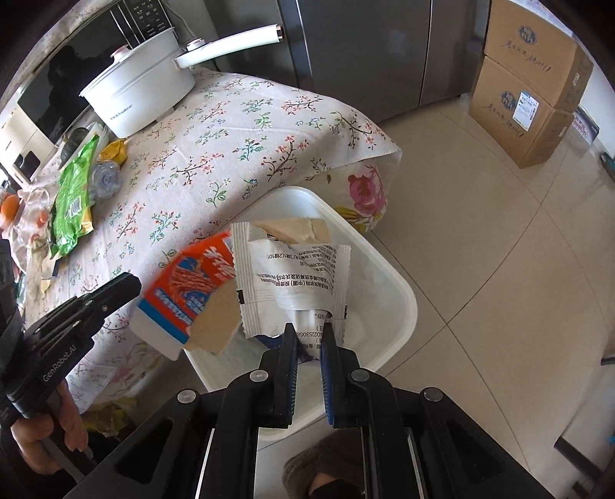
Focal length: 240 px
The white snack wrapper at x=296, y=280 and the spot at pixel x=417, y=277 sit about 17.2 inches from each other.
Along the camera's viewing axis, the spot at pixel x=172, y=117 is 12.8 inches out.
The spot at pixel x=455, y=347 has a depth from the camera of 16.4 inches.
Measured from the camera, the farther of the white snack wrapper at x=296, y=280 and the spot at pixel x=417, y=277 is the spot at pixel x=417, y=277.
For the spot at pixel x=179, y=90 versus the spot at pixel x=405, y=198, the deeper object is the spot at pixel x=405, y=198.
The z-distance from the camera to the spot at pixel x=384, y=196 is 15.2 inches.
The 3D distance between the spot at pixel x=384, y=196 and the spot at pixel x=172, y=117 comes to 16.9 inches.
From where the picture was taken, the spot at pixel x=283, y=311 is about 4.6 inches away.
